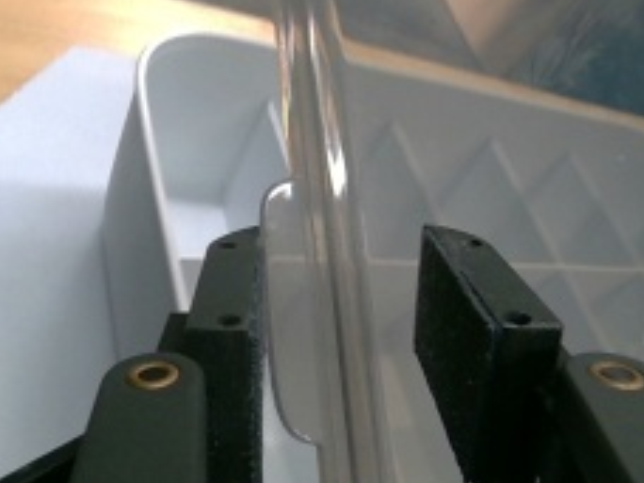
Tell me if the surface at 156,18 is beyond 20 inches from the camera. Answer: no
The surface at 580,18 is how far from the surface at 156,18? (Unit: inches) Roughly is fine. Answer: roughly 9 inches
Work out how far the surface at 323,278 is from the camera's viewpoint. (Unit: inches) Roughly is fine. Answer: roughly 4 inches
camera distance: the surface at 26,436 less than the surface at 580,18? Answer: yes
